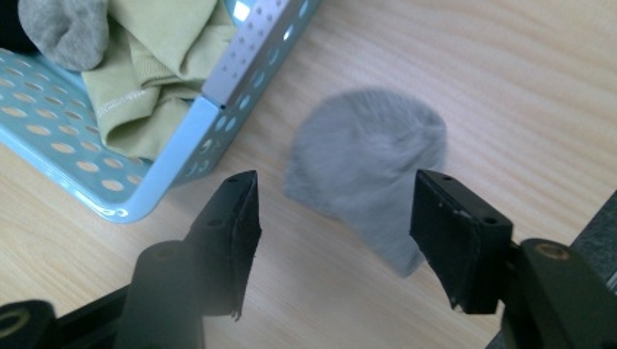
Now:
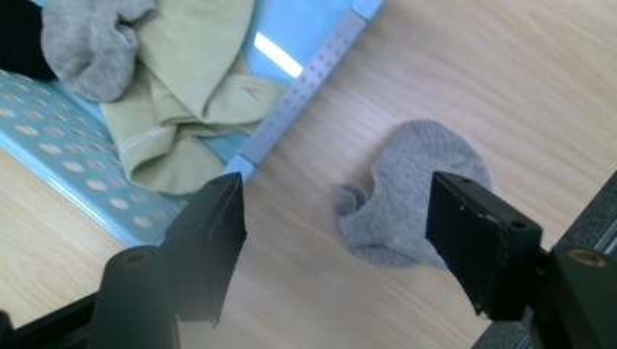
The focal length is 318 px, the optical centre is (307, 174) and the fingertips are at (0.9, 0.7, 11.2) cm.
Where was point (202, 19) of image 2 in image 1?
out of view
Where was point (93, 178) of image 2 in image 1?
[62, 141]
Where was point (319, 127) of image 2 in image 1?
[315, 78]
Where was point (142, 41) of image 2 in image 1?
out of view
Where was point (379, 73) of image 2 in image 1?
[379, 9]
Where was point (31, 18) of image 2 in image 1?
out of view
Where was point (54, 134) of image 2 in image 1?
[25, 100]
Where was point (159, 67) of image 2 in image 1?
[135, 25]
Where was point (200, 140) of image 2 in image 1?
[185, 102]
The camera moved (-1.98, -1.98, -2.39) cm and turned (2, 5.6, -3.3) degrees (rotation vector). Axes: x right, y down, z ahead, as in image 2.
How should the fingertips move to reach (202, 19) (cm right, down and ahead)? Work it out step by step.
Match in image 1: out of view, so can't triangulate
Depth ≈ 21.1 cm
Right of the camera = (x − centre x) × depth ÷ focal length = (202 − 307) × 21.1 ÷ 318 = -7.0 cm
Down from the camera = (y − centre y) × depth ÷ focal length = (19 − 174) × 21.1 ÷ 318 = -10.3 cm
From the fingertips = (right, down, depth) − fingertips = (-7.0, -10.3, 21.1) − (0.9, 0.7, 11.2) = (-7.9, -11.0, 9.9) cm
Between the fingers? no
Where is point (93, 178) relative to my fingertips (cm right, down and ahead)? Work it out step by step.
Match in image 1: (62, 141)
Lens distortion: small
Without the rotation = (62, 141) rotated by (-2, -5.6, 3.3) degrees = (12, 134)
Shift in x = 12 − 93 = -81 px
Pixels from centre = 12 − 307 = -295 px
Depth = (focal length × move right − pixels from centre × move ahead) ÷ shift = (318 × (-1.98) − (-295) × (-2.39)) ÷ (-81) = (-629.64 − 705.05) ÷ (-81) = -1334.69 ÷ (-81) = 16.5 cm
Right of the camera = (x − centre x) × depth ÷ focal length = (93 − 307) × 16.5 ÷ 318 = -11.1 cm
Down from the camera = (y − centre y) × depth ÷ focal length = (178 − 174) × 16.5 ÷ 318 = 0.2 cm
From the fingertips = (right, down, depth) − fingertips = (-11.1, 0.2, 16.5) − (0.9, 0.7, 11.2) = (-12.0, -0.5, 5.3) cm
Between the fingers? no
